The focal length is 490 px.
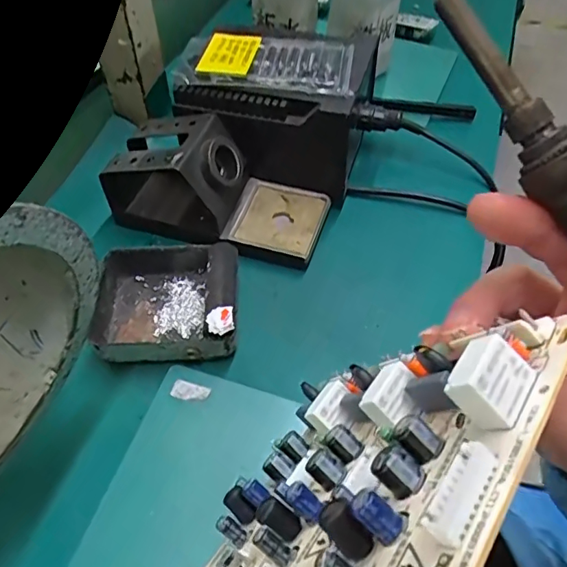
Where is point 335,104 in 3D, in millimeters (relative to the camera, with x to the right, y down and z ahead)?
(36, -125, 344)

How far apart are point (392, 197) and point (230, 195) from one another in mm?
136

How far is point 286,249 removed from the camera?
363mm

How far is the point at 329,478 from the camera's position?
16.7 centimetres

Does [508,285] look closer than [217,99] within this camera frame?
Yes

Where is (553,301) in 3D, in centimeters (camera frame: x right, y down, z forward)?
(10.1, 0.7, 18.5)

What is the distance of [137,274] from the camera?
1.198ft

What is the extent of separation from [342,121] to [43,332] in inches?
9.15

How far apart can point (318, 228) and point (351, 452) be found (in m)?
0.23

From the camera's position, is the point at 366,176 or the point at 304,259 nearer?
the point at 304,259

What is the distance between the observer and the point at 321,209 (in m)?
0.39

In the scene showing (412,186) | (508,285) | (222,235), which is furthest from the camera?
(412,186)

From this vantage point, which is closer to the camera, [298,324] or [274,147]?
[298,324]

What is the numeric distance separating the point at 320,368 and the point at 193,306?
9.9cm

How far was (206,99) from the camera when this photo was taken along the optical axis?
1.206 ft

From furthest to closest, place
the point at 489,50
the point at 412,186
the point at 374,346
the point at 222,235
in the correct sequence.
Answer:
the point at 412,186, the point at 222,235, the point at 374,346, the point at 489,50

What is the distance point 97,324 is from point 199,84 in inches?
7.41

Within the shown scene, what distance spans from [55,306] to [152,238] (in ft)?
0.53

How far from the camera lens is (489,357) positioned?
12.5cm

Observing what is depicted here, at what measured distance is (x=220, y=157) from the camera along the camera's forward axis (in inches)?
14.67

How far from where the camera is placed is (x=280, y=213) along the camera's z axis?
394 millimetres

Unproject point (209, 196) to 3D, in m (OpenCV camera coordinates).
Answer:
(-0.053, -0.062, 0.352)

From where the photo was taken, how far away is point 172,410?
0.30m
